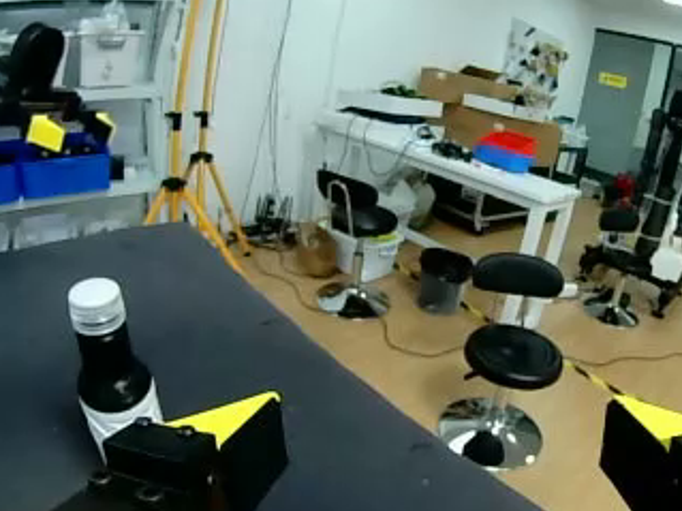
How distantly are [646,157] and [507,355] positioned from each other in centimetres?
236.7

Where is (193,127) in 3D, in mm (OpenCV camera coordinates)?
(-828, -677, 2300)

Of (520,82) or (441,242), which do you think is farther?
(520,82)

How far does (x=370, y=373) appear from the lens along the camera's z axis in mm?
1764

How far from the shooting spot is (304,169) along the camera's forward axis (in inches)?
116.41

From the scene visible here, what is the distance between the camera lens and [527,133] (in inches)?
115.06

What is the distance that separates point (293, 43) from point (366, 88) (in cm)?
67.4

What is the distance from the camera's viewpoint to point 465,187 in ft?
10.946

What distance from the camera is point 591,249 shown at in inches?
104.68

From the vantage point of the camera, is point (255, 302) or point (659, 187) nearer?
point (255, 302)

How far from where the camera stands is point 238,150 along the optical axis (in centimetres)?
260.6

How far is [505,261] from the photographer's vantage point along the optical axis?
1370 mm

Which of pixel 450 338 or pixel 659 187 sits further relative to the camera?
pixel 659 187

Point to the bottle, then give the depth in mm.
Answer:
(112, 379), 308 mm

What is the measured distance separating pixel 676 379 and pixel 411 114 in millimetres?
2004

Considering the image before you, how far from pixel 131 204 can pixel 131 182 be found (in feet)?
0.867

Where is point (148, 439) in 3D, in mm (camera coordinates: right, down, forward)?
(-40, 35, 79)

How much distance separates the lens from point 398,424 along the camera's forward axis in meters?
0.465
